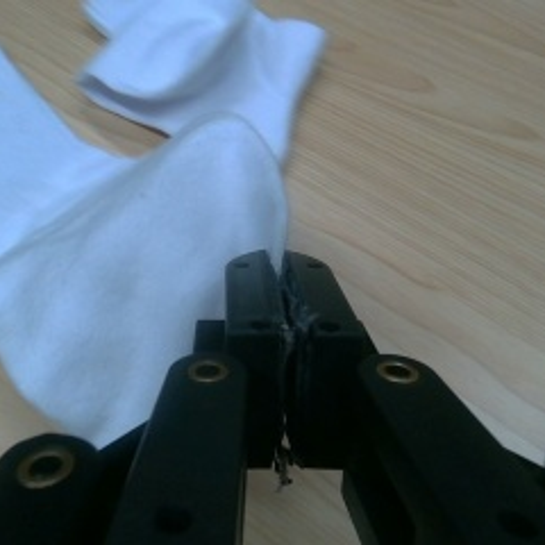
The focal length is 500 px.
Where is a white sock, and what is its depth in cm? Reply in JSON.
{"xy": [196, 60], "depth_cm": 20.7}
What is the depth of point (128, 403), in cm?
14.5
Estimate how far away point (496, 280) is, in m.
0.18
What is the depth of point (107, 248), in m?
0.15
